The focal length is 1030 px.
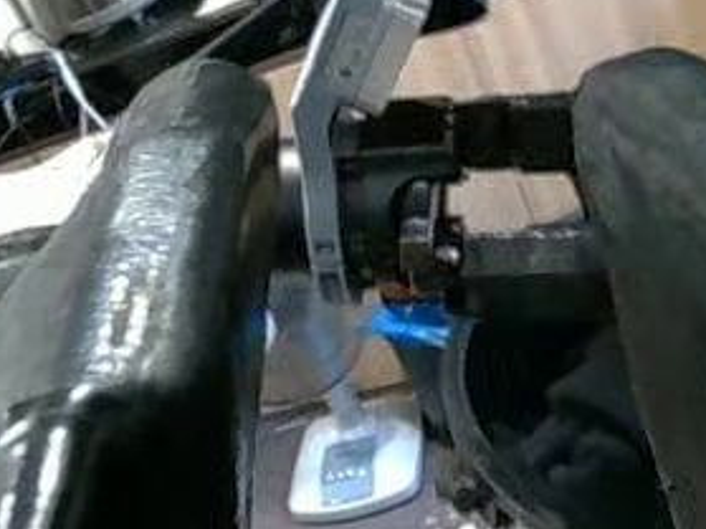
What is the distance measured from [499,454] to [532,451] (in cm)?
1.5

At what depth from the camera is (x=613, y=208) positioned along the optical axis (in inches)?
3.24

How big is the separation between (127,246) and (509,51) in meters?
1.090

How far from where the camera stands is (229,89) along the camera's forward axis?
0.084 m

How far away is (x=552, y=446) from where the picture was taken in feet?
1.043

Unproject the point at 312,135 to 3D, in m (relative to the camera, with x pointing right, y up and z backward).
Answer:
(-0.011, 0.034, -0.267)

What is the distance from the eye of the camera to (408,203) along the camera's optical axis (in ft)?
0.922

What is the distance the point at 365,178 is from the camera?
0.917ft

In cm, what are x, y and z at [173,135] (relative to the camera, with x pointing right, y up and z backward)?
(-1.3, 0.9, -7.3)

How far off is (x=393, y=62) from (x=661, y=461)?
19.5 cm

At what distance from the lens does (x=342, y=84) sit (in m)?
0.264

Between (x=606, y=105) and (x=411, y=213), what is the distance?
19.5 cm

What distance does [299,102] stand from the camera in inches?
10.36

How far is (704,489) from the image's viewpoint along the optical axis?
7.4 cm

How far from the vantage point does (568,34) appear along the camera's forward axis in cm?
107.8

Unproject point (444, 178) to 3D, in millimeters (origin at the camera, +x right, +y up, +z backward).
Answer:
(26, 24, -286)
